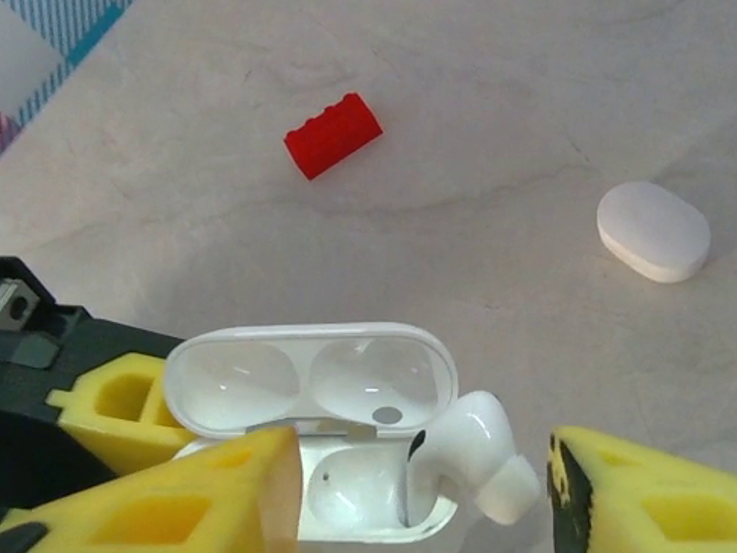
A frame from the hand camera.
If you stuck a marker halfway between the wireless bluetooth earbud located at (x=467, y=450) and the red brick located at (x=333, y=135), which side of the marker would the wireless bluetooth earbud located at (x=467, y=450) be on, left or right?
Right
From the camera's view, which side of the red brick located at (x=333, y=135) faces away from the wireless bluetooth earbud located at (x=467, y=450), left or right, so a sideways reach there won't hit the wireless bluetooth earbud located at (x=467, y=450)?
Left
If y counts upward from the bottom of the image, does min(y of the red brick located at (x=333, y=135), y of the wireless bluetooth earbud located at (x=467, y=450)) equal the y of the red brick located at (x=333, y=135)?
No
